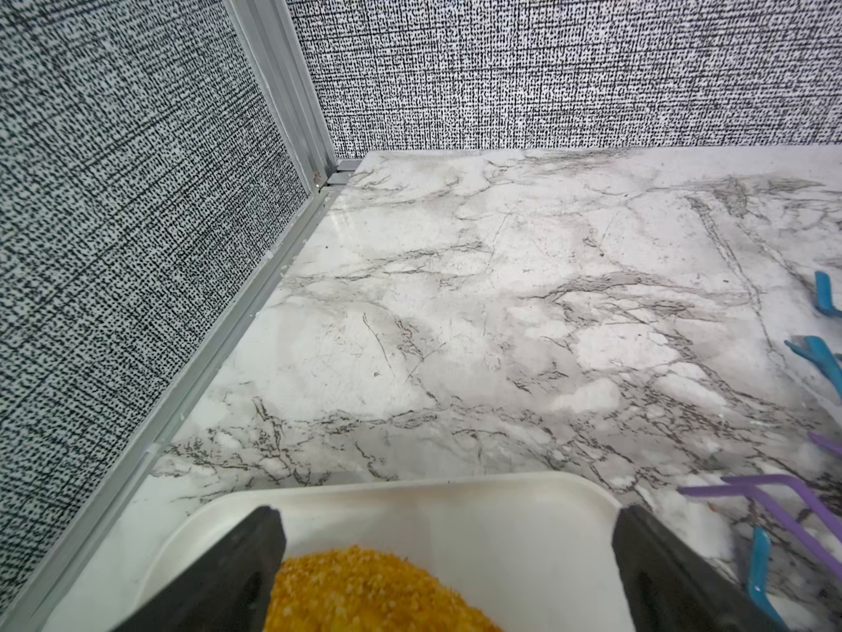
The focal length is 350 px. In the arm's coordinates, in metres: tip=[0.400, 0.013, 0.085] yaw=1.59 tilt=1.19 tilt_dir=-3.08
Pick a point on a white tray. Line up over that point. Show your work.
White tray: at (512, 536)
Going straight down, the gripper lands at: (457, 571)
Error right in the image ≈ 0.025 m
Error up in the image ≈ 0.013 m
Image right, in the arm's axes = (cos(yaw), sin(yaw)) = (cos(1.59), sin(1.59)) = (-0.019, 1.000)
Image up, in the arm's axes = (-sin(yaw), cos(yaw)) = (-1.000, -0.019)
Move = error right × image right + error up × image up = 0.025 × (-0.019, 1.000) + 0.013 × (-1.000, -0.019) = (-0.013, 0.025) m
New position = tip + move = (0.400, 0.013) + (-0.013, 0.025) = (0.387, 0.038) m
Distance to move = √((-0.013)² + 0.025²) = 0.028 m
Lined up already (within 0.02 m)? 0.028 ≥ 0.02, so no
